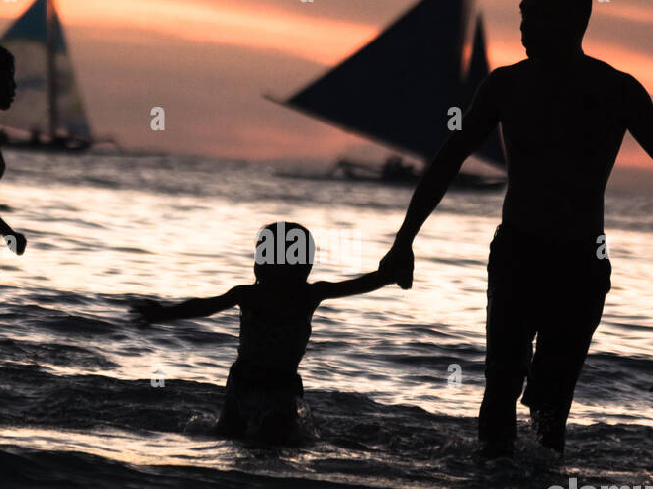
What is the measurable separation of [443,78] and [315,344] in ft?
145

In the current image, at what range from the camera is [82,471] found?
18.9ft

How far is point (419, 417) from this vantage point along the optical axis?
829 cm

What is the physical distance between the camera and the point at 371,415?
8275mm

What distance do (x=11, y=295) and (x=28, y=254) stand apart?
520 centimetres

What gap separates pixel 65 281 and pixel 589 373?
6.62m

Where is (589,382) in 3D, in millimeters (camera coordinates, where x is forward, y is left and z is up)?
(10380, -2081, -1098)

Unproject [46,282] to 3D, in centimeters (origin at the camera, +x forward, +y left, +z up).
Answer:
(1466, 314, -42)

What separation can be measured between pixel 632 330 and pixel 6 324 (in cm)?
659

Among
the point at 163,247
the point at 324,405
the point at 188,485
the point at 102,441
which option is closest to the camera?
the point at 188,485

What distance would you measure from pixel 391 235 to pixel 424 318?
21445 millimetres

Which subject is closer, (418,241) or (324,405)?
(324,405)

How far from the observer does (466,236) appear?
34.2 m

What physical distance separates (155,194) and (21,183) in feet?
17.5

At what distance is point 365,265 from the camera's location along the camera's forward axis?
2272 cm

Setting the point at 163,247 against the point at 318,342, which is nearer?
the point at 318,342

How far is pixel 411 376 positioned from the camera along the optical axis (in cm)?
1007

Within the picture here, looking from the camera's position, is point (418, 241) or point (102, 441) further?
point (418, 241)

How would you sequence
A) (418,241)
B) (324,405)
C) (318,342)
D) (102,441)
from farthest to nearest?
1. (418,241)
2. (318,342)
3. (324,405)
4. (102,441)

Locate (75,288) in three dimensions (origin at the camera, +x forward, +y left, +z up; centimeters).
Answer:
(1407, 270, -48)

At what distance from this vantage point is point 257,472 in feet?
19.5

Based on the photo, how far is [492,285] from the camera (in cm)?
596

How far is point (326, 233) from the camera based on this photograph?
110 ft
